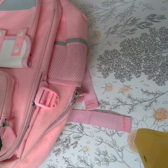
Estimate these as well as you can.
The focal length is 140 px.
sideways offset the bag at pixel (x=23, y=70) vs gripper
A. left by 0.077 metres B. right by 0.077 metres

A. left by 0.077 metres

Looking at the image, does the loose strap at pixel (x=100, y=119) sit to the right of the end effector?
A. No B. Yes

B. Yes

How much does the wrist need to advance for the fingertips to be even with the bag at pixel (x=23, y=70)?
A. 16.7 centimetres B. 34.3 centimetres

A. 16.7 centimetres

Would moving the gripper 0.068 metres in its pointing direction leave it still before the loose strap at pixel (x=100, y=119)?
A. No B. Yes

B. Yes

